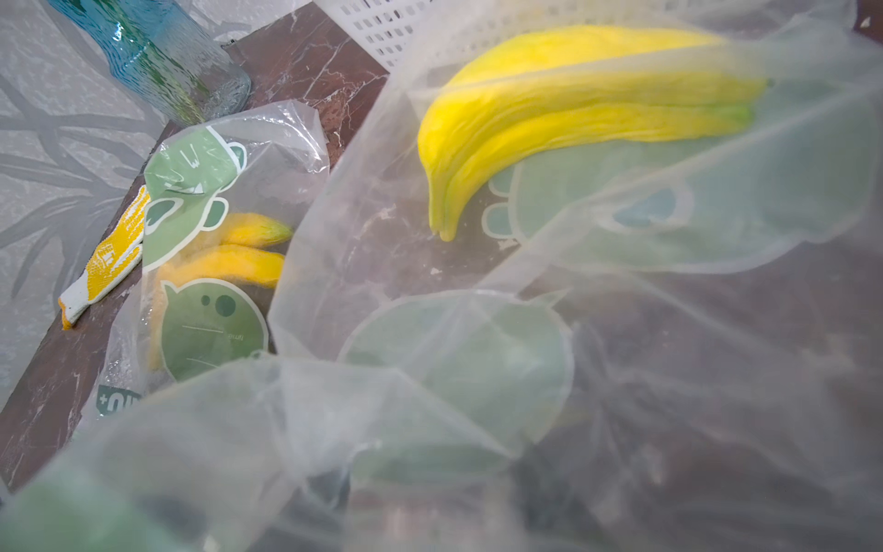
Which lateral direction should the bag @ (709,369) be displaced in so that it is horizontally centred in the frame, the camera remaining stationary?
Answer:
Left.
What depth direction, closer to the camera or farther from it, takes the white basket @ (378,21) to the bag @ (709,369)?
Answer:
Closer.
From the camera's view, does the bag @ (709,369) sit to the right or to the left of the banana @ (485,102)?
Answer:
Right.
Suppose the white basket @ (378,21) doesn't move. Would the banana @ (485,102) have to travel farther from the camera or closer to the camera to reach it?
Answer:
Farther.
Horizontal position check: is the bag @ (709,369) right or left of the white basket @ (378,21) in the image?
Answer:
Right.
